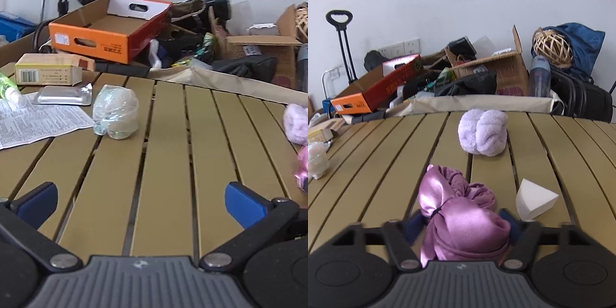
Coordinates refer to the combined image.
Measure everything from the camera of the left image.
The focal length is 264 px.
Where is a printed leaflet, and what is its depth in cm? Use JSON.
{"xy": [17, 127], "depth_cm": 33.6}
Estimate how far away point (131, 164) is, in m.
0.303
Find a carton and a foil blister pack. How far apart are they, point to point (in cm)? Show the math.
Carton: pixel (52, 70), depth ≈ 45.1 cm
Foil blister pack: pixel (62, 95), depth ≈ 41.8 cm
Difference in the image plane ≈ 5.8 cm
Depth difference = 45.1 − 41.8 = 3.3 cm
Straight-line distance = √(difference in the image plane² + depth difference²) = √(5.8² + 3.3²) = 6.7 cm
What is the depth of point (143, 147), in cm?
33.9
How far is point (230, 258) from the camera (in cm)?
6.0
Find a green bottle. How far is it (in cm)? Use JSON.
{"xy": [3, 84], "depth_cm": 39.5}
